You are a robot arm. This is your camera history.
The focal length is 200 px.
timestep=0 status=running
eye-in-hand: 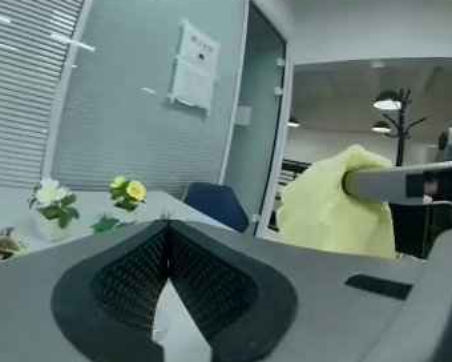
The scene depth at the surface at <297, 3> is 204.6 cm.
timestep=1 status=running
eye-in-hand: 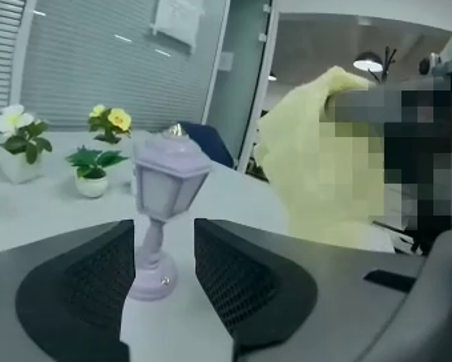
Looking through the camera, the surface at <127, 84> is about 73.5 cm away.
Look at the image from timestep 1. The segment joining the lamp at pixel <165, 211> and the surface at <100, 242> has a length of 9.6 cm.
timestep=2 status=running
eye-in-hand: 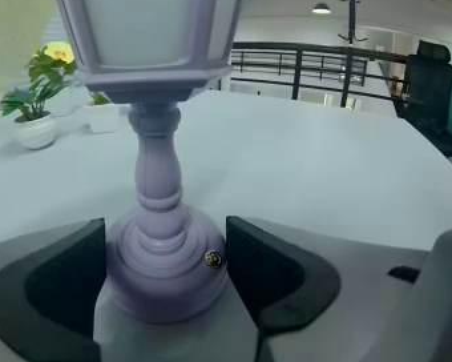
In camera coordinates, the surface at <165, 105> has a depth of 5.6 cm.
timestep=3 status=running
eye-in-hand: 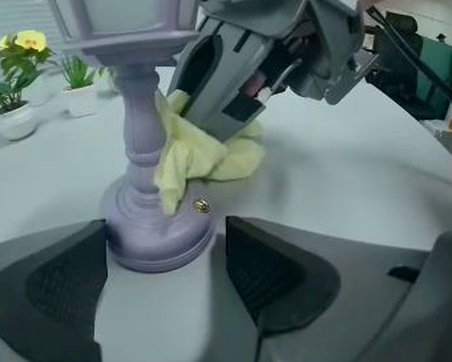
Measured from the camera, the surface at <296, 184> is 17.3 cm away.
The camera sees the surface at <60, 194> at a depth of 12.7 cm.
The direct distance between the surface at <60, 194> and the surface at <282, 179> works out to 18.2 cm.
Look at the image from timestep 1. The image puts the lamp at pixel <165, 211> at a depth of 17.5 cm.
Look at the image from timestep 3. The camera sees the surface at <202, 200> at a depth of 11.9 cm.
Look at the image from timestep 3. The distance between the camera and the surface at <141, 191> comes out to 10.4 cm.
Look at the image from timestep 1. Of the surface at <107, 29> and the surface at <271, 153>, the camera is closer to the surface at <271, 153>.
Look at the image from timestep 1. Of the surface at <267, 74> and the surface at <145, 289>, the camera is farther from the surface at <267, 74>.
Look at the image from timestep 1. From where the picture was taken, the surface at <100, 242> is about 8.0 cm away.
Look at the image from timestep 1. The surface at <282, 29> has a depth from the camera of 254.1 cm.
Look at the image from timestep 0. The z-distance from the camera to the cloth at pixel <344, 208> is 20.8 cm.
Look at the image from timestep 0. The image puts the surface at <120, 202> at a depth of 55.2 cm.
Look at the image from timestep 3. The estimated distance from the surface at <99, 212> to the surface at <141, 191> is 5.0 cm.
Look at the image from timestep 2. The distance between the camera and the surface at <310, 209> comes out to 17.7 cm.
